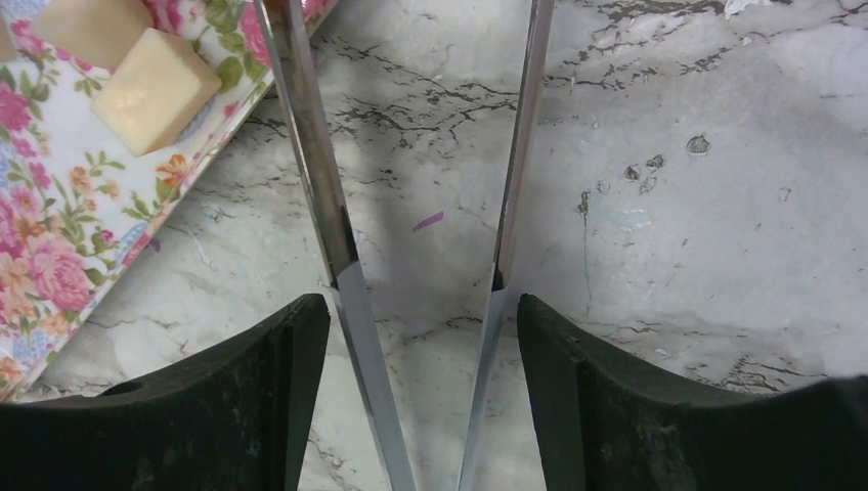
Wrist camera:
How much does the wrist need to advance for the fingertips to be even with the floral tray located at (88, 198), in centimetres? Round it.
4
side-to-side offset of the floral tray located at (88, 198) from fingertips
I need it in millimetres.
left 129
